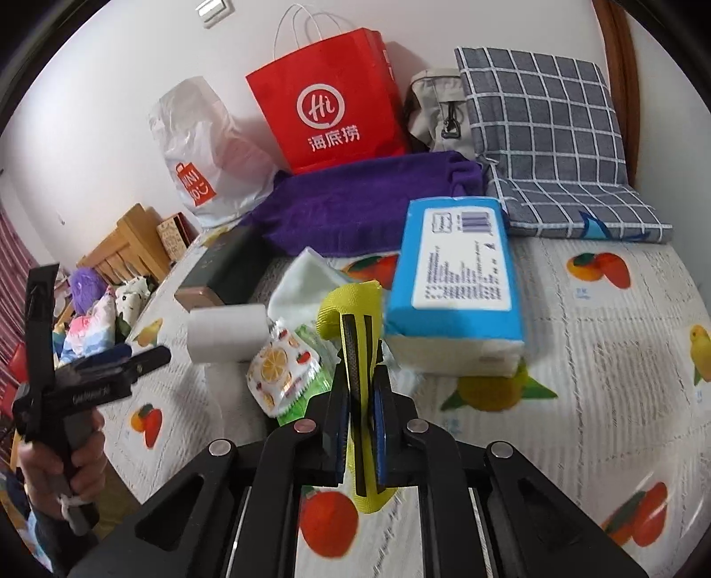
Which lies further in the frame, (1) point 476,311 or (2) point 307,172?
(2) point 307,172

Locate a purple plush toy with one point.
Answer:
(87,286)

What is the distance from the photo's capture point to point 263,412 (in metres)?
0.207

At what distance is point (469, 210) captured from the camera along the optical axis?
0.219 m

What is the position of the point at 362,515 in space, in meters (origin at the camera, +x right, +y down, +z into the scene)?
(0.001, 0.141, 0.142)

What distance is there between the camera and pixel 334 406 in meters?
0.087

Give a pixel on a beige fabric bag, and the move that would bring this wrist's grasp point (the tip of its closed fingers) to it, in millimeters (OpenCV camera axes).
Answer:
(433, 106), offset (115, -353, 220)

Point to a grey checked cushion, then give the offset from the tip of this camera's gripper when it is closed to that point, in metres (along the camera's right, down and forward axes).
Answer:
[541,124], offset (0.251, -0.285, 0.130)

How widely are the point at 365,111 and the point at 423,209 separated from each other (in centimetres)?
26.3

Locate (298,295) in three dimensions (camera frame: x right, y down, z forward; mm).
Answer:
(-56, -6, 242)

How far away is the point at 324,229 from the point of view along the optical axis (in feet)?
1.021

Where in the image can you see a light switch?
(217,11)

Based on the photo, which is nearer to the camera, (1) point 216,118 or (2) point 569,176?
(2) point 569,176

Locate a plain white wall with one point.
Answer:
(111, 66)

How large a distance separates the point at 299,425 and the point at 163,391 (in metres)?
0.310

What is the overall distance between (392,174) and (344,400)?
41.7 centimetres

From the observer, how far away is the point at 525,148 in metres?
0.287

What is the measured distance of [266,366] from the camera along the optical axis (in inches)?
8.15

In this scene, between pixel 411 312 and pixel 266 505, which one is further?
pixel 411 312

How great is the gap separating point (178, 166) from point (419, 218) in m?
0.487

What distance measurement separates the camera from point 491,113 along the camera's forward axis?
0.271 meters

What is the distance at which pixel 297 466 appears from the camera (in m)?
0.063
